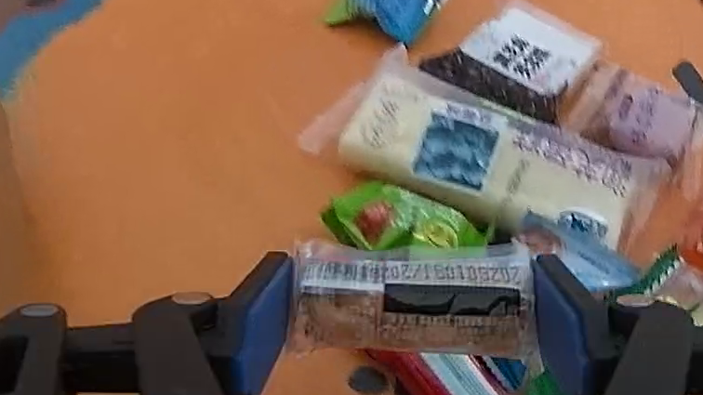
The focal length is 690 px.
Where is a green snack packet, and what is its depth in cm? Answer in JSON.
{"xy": [379, 216], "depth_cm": 24.3}
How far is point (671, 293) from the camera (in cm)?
24.1
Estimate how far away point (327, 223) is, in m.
0.250
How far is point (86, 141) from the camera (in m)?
0.286
